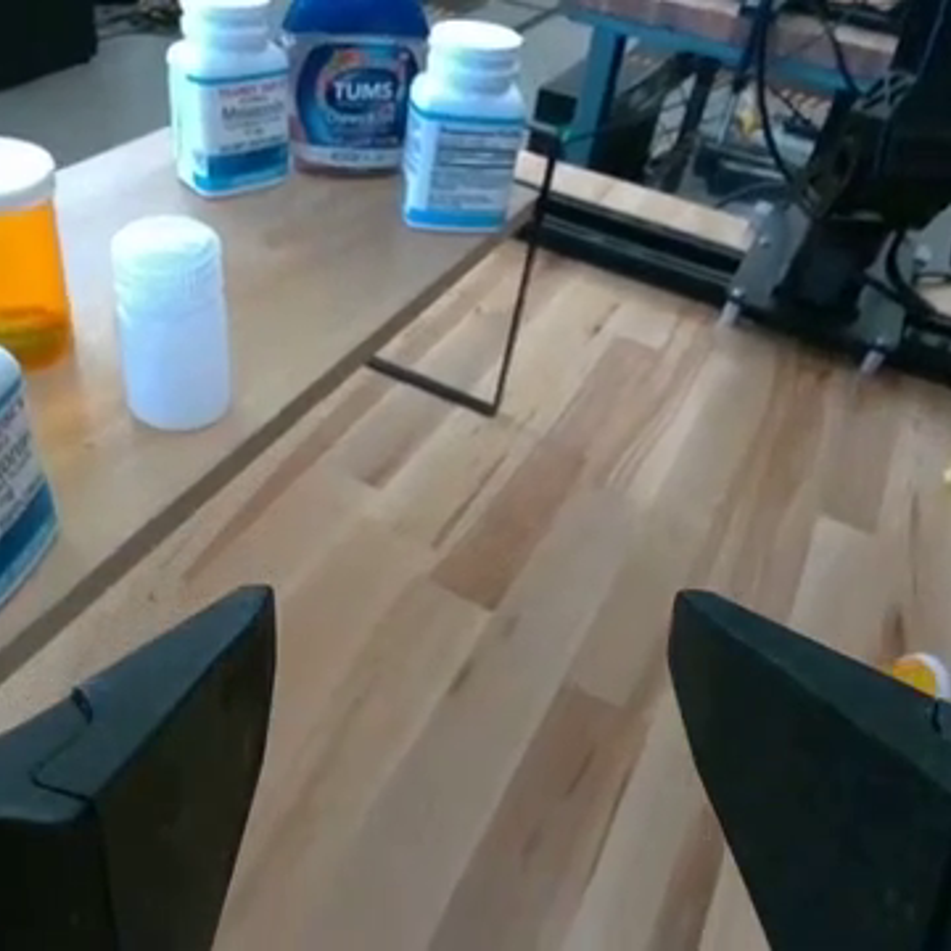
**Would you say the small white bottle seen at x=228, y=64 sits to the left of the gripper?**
Yes.

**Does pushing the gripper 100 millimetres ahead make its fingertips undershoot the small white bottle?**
Yes.

